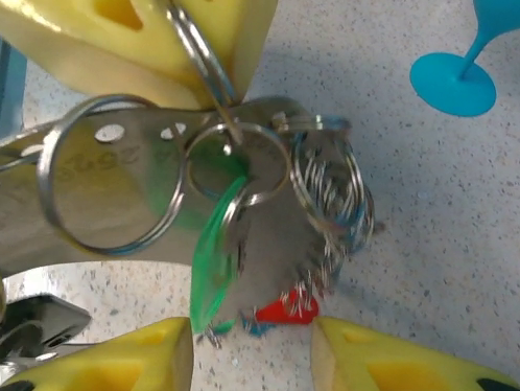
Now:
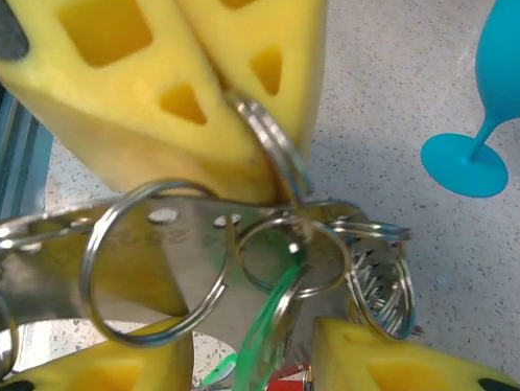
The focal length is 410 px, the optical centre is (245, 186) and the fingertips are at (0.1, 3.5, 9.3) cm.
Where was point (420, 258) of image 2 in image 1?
[403, 175]
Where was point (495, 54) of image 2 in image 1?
out of view
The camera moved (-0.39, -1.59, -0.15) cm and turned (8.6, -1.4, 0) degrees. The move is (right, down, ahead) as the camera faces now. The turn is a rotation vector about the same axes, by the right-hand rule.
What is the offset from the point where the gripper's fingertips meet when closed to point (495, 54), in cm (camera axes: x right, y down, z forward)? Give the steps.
In image 1: out of view, so can't triangulate
Depth by eye ≈ 26.3 cm
Right of the camera ≈ 16.2 cm
Down from the camera ≈ -8.5 cm
Offset = (right, down, depth) - fingertips = (16.2, -8.5, 26.3) - (0.1, 3.5, 9.3) = (16.1, -12.0, 17.0) cm
Would the fingertips close on that exact spot? no
